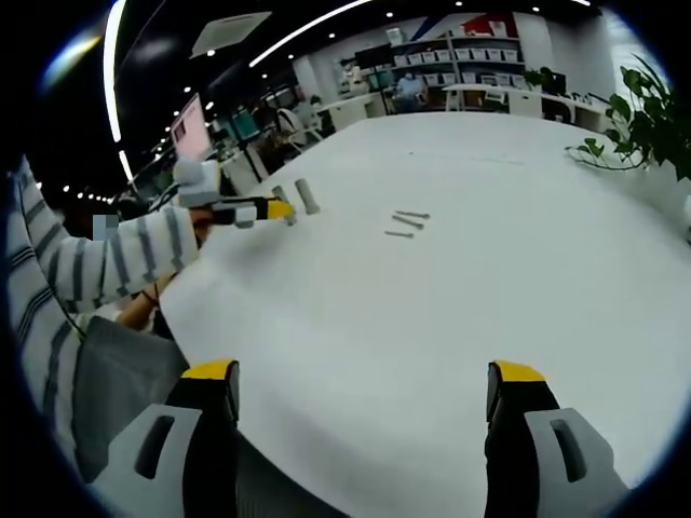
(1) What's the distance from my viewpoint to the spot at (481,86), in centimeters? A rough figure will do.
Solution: 197 centimeters
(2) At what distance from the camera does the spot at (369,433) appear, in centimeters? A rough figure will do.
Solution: 14 centimeters
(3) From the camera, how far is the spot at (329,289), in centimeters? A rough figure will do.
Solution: 26 centimeters
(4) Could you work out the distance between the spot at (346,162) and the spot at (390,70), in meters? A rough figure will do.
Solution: 5.00 meters
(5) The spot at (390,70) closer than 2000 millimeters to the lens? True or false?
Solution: false
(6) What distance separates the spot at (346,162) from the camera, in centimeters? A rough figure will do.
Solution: 56 centimeters
